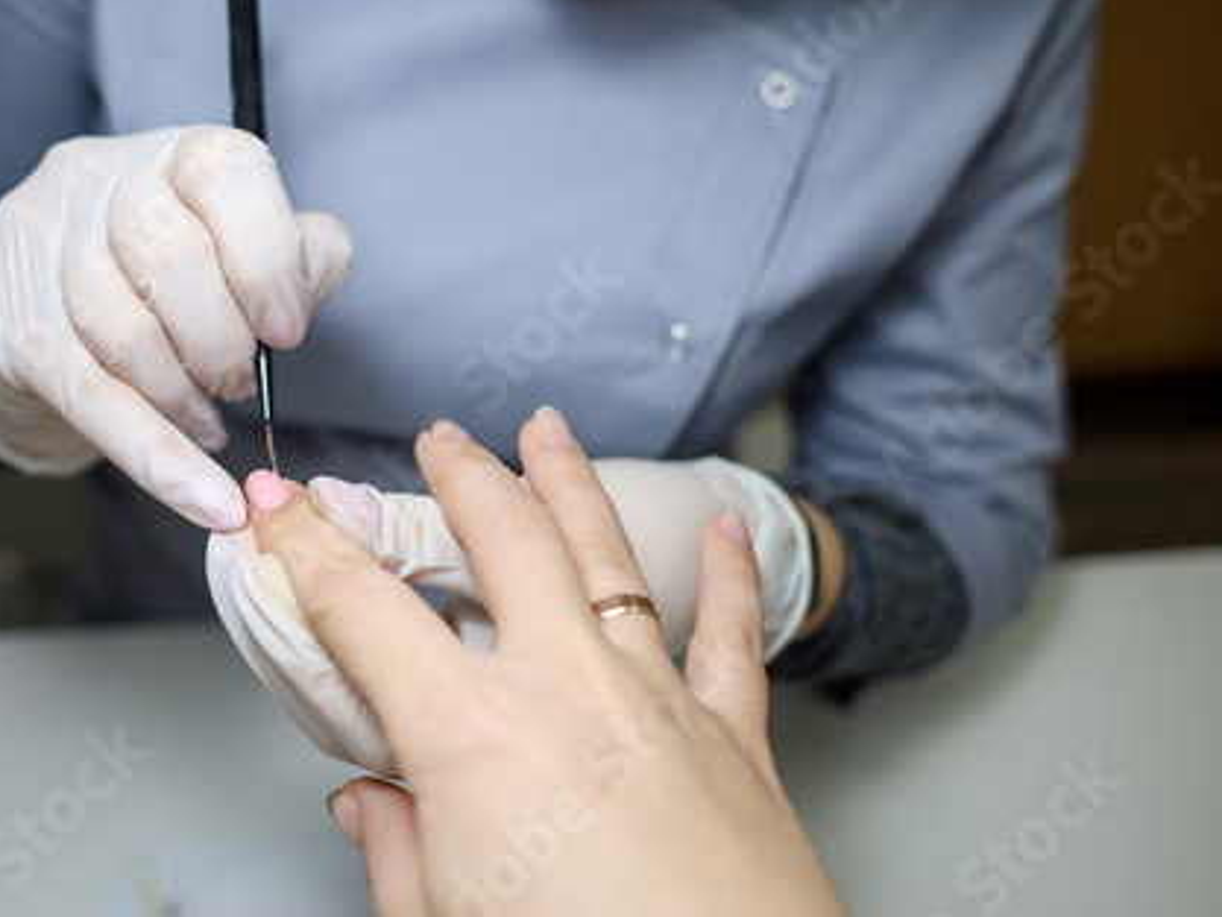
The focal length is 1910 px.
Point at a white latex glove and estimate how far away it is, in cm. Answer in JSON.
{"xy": [443, 563], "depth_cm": 53.2}
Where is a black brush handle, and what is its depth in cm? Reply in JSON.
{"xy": [250, 121], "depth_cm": 56.4}
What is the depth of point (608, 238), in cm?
64.1
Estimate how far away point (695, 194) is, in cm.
64.0
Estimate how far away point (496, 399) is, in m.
0.667
